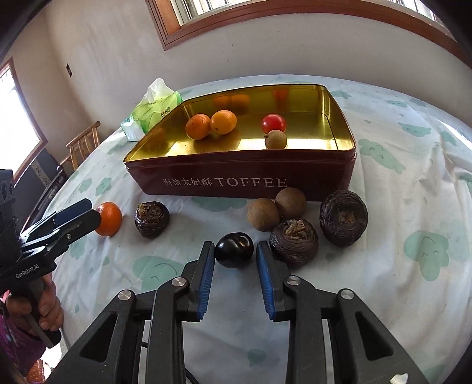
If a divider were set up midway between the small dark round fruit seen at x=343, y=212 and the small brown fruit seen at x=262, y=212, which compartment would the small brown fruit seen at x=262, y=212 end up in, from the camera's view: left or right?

Left.

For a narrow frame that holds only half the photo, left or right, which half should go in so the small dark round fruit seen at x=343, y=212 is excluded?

Left.

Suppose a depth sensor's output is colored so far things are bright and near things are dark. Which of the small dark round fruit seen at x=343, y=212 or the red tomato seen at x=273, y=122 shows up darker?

The small dark round fruit.

